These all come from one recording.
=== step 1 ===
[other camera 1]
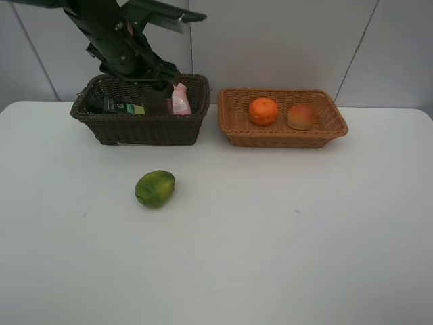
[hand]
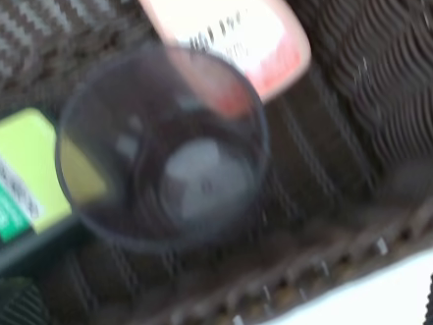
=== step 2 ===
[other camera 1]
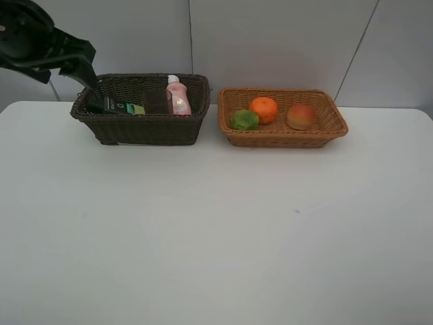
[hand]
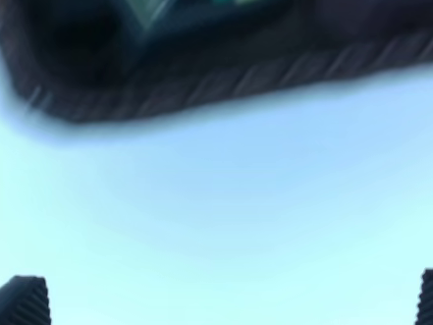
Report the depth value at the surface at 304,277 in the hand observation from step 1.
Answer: 6.5 in
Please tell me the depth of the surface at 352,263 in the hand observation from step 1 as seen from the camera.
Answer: 6.5 in
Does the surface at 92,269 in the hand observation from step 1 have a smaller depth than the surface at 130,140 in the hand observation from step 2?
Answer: Yes
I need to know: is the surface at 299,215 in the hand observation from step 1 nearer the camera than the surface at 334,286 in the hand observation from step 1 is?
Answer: No
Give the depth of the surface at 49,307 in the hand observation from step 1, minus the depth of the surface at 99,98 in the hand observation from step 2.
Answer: -2.4 in
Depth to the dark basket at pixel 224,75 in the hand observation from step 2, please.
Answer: 12.7 in
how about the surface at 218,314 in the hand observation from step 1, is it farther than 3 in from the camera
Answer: Yes
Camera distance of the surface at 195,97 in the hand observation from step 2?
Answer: 12.8 in
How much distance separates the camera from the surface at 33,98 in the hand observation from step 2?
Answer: 12.7 in
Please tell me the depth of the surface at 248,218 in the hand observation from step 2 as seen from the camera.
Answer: 12.8 in
